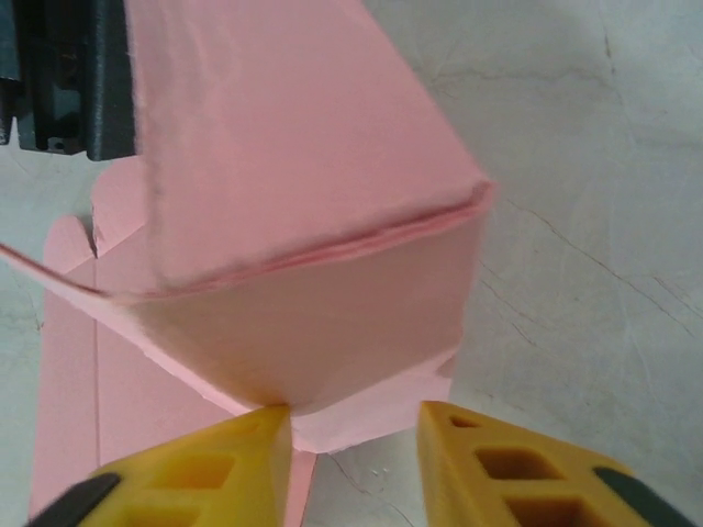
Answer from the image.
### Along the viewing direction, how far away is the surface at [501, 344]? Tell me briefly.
15.5 centimeters from the camera.

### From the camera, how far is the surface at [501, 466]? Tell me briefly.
Around 7.2 centimeters.

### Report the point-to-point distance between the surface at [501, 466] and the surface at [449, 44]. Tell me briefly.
I'd say 18.3 centimeters.

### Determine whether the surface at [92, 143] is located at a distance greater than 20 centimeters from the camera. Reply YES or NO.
NO.

